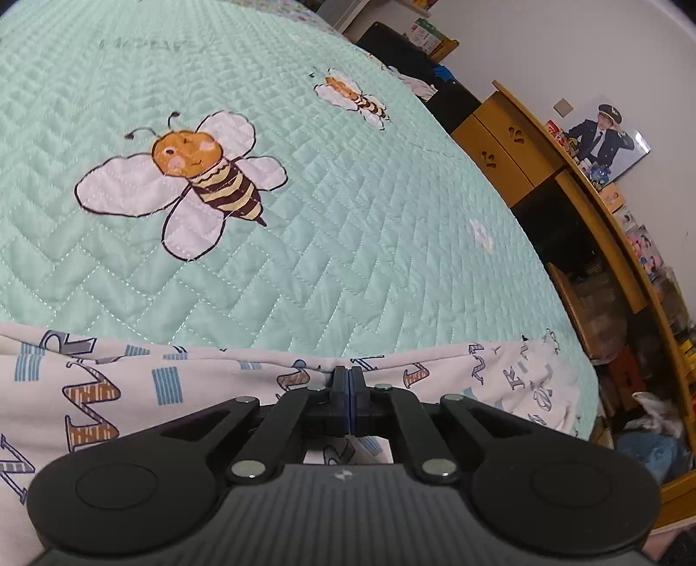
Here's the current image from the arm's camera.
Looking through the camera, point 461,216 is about 37.6 cm away.
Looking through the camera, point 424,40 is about 157.1 cm away.
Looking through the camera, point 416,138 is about 45.2 cm away.
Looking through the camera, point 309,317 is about 16.2 cm away.
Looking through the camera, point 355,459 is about 12.1 cm away.
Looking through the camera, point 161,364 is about 9.9 cm away.
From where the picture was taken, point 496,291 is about 32.0 cm away.
